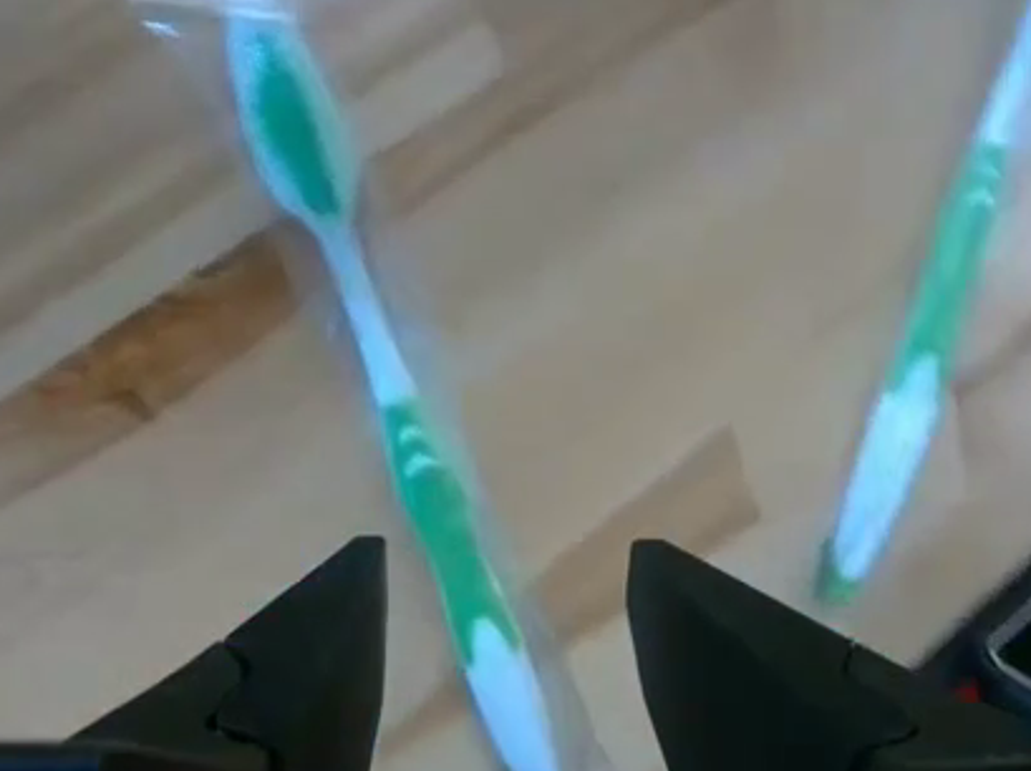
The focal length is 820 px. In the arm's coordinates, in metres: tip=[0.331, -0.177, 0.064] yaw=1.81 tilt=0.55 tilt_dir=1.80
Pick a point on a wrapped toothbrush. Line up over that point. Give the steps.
Wrapped toothbrush: at (399, 444)
Where the gripper would land: (341, 463)
Gap right in the image ≈ 0.011 m
Gap up in the image ≈ 0.002 m
Image right, in the arm's axes = (cos(yaw), sin(yaw)) = (cos(1.81), sin(1.81)) = (-0.237, 0.972)
Image up, in the arm's axes = (-sin(yaw), cos(yaw)) = (-0.972, -0.237)
Move = gap right × image right + gap up × image up = 0.011 × (-0.237, 0.972) + 0.002 × (-0.972, -0.237) = (-0.005, 0.010) m
New position = tip + move = (0.331, -0.177) + (-0.005, 0.010) = (0.326, -0.167) m
Distance to move = √((-0.005)² + 0.010²) = 0.011 m
Lined up already (within 0.02 m)? 0.011 < 0.02, so yes
